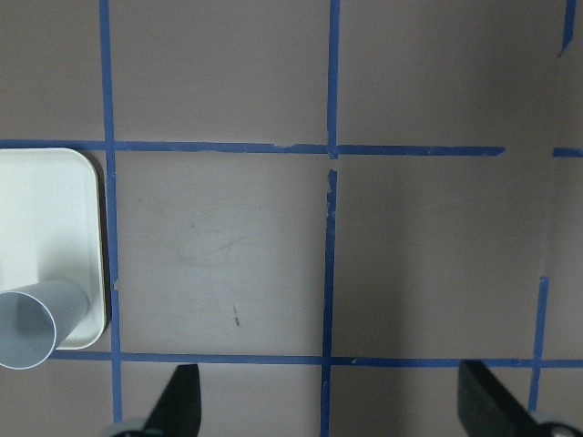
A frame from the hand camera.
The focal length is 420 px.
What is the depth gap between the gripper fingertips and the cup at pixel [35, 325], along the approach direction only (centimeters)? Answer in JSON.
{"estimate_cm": 28.5}

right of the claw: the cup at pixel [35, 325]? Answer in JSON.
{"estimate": false}

